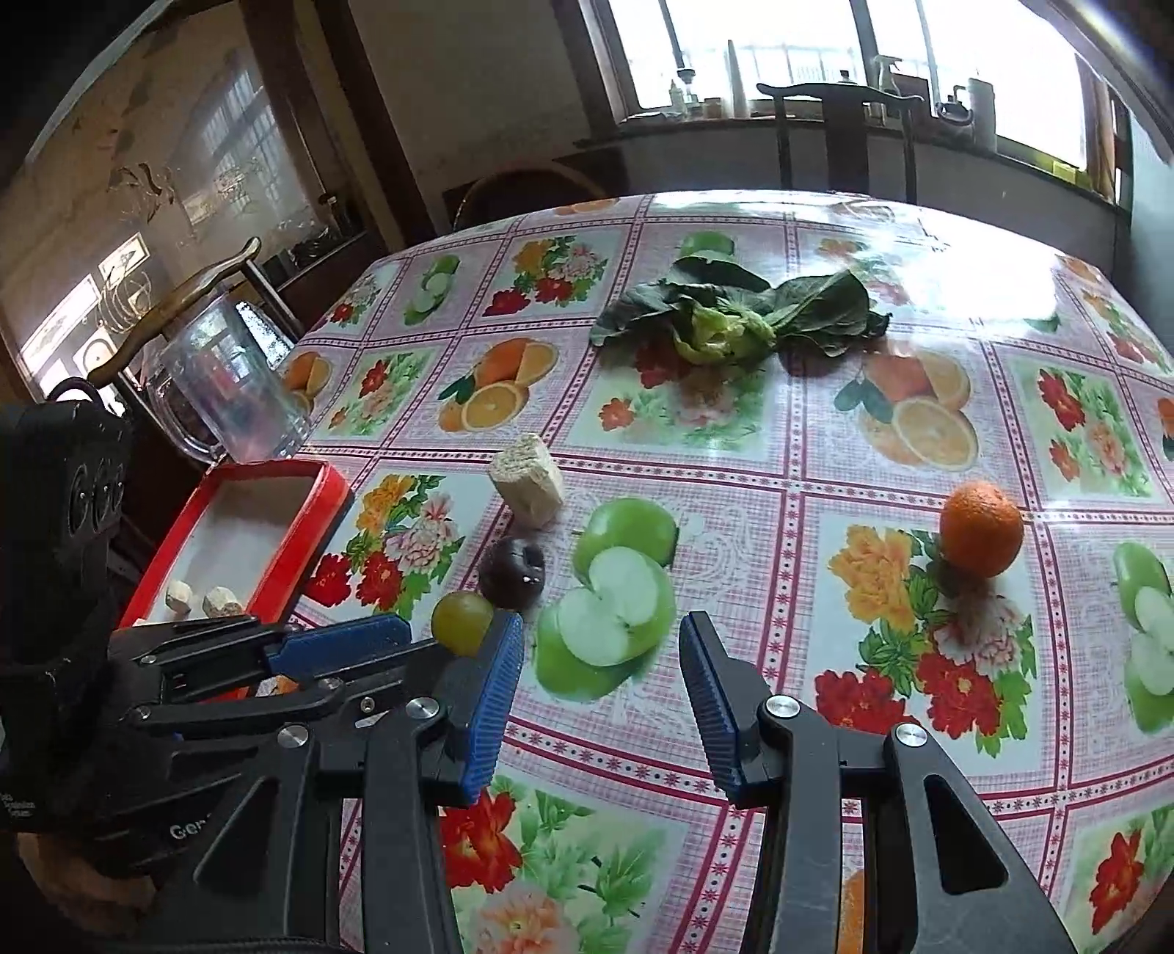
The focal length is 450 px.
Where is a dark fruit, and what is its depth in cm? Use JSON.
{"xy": [511, 571], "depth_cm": 15.9}
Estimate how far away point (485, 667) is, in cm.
9.2
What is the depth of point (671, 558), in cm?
17.1
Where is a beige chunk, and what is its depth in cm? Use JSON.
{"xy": [527, 478], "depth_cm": 17.7}
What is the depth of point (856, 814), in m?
0.095
